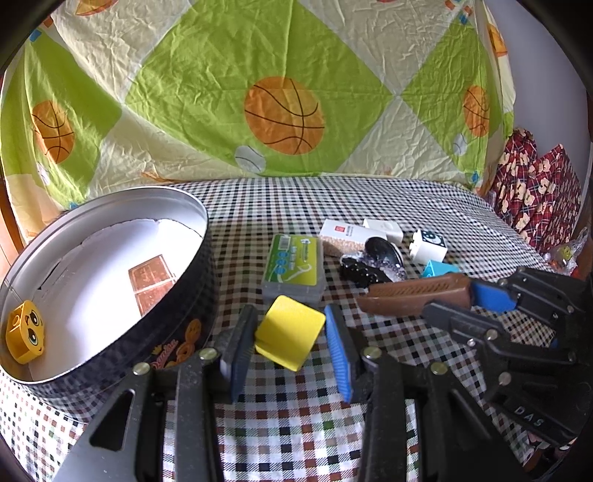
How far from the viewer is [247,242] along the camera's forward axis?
0.869 feet

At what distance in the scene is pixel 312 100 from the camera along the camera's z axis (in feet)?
1.141

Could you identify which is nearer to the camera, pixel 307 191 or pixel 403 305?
pixel 403 305

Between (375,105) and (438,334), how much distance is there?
0.432m

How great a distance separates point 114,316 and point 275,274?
156 millimetres

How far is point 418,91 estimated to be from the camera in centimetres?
34.8

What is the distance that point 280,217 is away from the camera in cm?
31.7

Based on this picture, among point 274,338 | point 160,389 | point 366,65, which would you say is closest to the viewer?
point 160,389

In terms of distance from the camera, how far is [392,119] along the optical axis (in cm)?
39.3

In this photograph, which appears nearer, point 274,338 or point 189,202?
point 274,338

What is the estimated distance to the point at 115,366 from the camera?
8.0 centimetres

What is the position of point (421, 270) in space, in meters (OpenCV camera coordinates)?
(0.156, 0.021, 0.236)

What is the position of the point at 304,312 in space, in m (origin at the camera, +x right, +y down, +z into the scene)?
(0.008, 0.030, 0.114)

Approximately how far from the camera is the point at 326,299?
0.654ft

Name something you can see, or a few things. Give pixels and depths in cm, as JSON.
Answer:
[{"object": "white box", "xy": [347, 235], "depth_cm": 23.9}, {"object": "round tin", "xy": [185, 297], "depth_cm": 12.3}, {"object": "green-lidded grey case", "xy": [294, 266], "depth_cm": 19.6}, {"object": "brown bar", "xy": [149, 281], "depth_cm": 16.9}, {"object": "comb", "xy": [414, 294], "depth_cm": 12.6}, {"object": "white adapter", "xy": [384, 229], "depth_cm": 26.6}]

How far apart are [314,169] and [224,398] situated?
1.521 ft

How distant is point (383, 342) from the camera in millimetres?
163

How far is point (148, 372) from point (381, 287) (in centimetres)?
15.3
